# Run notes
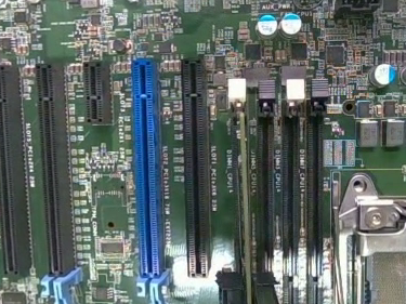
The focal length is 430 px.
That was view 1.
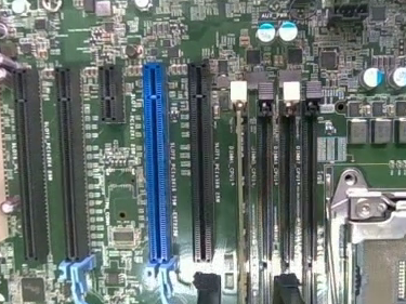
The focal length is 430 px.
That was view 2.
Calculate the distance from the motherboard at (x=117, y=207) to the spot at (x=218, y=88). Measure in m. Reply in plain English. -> Roughly 0.074 meters in a straight line.
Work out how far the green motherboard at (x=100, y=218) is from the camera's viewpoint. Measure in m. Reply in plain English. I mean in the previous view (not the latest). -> Roughly 0.191 meters from the viewpoint.
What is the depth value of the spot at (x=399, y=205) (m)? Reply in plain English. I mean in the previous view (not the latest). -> Roughly 0.170 meters.
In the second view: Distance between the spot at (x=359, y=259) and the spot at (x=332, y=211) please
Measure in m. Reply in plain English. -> About 0.025 meters apart.
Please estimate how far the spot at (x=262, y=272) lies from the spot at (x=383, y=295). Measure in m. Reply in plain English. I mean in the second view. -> About 0.057 meters apart.
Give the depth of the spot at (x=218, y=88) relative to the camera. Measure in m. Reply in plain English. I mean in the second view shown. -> Close to 0.196 meters.
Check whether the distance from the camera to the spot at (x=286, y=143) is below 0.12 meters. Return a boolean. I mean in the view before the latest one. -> False
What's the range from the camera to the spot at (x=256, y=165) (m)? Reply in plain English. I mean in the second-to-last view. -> The spot at (x=256, y=165) sits about 0.178 meters away.
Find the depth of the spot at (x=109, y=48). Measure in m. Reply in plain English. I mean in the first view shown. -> Maybe 0.184 meters.
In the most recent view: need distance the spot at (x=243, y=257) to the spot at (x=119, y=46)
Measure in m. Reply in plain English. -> Around 0.114 meters.
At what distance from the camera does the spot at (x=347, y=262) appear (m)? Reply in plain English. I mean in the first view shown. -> Close to 0.175 meters.
